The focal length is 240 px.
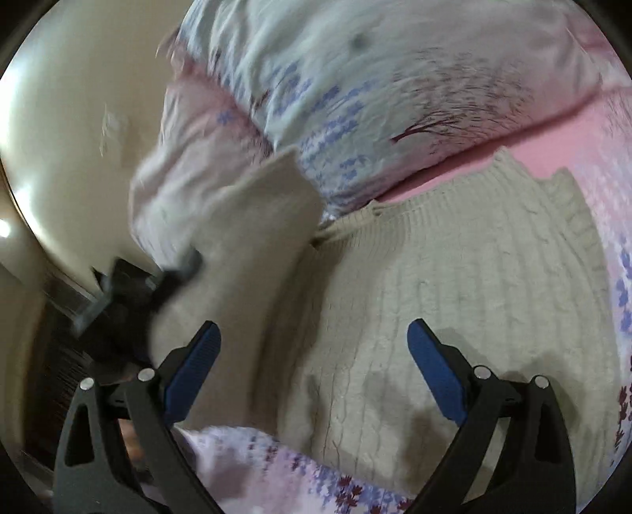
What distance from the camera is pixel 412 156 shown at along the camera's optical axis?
190 millimetres

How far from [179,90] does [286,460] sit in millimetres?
459

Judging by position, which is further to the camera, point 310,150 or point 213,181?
point 213,181

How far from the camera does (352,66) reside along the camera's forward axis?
14.5 cm

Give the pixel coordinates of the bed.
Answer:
(553, 138)

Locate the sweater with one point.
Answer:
[454, 285]

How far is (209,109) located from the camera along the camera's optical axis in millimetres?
259

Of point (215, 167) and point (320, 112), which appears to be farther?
point (215, 167)

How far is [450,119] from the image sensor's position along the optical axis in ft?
0.483

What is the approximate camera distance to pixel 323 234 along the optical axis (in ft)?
0.943

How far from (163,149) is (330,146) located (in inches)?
10.39

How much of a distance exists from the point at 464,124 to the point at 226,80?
0.263m

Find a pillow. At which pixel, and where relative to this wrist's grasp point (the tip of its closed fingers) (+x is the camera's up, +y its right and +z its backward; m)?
(395,79), offset (0.172, 0.060, -0.011)

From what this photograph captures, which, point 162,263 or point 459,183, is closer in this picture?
point 459,183

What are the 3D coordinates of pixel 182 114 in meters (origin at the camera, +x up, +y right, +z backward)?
(0.198, -0.184, -0.256)

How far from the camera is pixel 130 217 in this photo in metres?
0.443

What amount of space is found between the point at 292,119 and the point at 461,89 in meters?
0.160

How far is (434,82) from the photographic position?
12.9cm

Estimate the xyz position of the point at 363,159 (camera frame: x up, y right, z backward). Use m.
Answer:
(0.092, 0.045, -0.212)

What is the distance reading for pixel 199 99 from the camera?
252 millimetres
